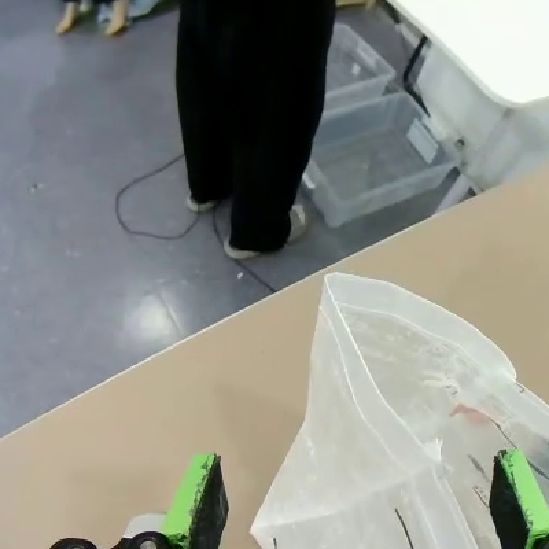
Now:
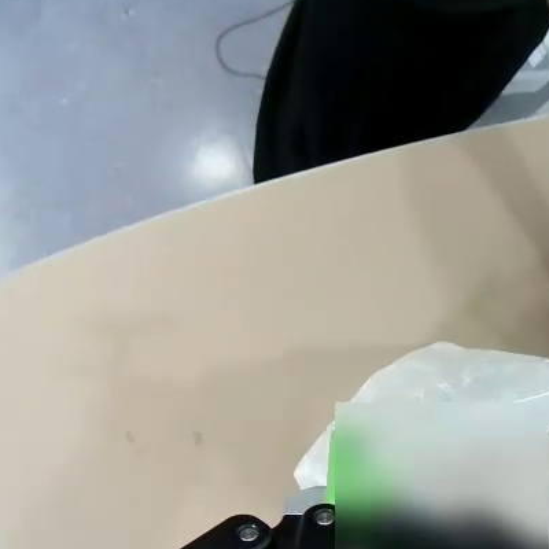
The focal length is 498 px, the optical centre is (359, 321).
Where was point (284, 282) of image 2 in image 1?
[182, 446]
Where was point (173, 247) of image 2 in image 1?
[77, 431]
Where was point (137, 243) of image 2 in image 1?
[46, 432]
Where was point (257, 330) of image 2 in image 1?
[166, 496]
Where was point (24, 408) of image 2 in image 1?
out of view
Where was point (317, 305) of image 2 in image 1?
hidden
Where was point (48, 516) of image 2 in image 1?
out of view
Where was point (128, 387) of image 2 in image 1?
out of view
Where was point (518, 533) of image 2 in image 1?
out of view
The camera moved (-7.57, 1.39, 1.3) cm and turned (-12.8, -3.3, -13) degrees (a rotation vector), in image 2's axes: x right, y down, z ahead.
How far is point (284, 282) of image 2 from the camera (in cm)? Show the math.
In image 1: (182, 446)
Lens distortion: too large to triangulate
Depth by eye ≈ 39.6 cm
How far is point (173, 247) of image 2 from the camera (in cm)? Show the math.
In image 1: (77, 431)
Lens distortion: too large to triangulate
Depth by eye ≈ 38.0 cm
